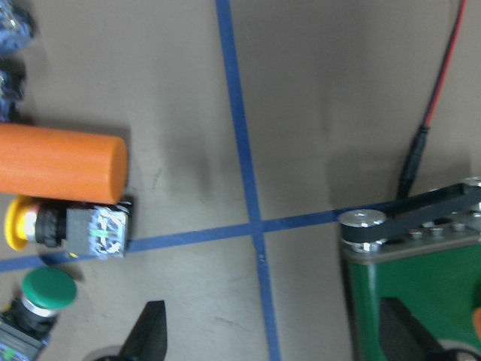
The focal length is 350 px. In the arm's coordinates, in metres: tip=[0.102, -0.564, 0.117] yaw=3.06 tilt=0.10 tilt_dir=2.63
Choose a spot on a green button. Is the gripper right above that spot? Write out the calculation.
Green button: at (47, 286)
Going straight down, the gripper lands at: (245, 230)
Gap right in the picture ~ -0.146 m
Gap up in the picture ~ -0.028 m
Picture right, in the arm's axes = (cos(yaw), sin(yaw)) = (cos(3.06), sin(3.06)) = (-0.997, 0.082)
Picture up, in the arm's axes = (-sin(yaw), cos(yaw)) = (-0.082, -0.997)
Move = gap right * picture right + gap up * picture up = -0.146 * (-0.997, 0.082) + (-0.028) * (-0.082, -0.997) = (0.148, 0.016) m
Goal = tip + move = (0.102, -0.564) + (0.148, 0.016) = (0.250, -0.548) m
Length of the move = sqrt(0.148**2 + 0.016**2) = 0.149 m
Lined up (within 0.02 m)? 0.149 >= 0.02, so no
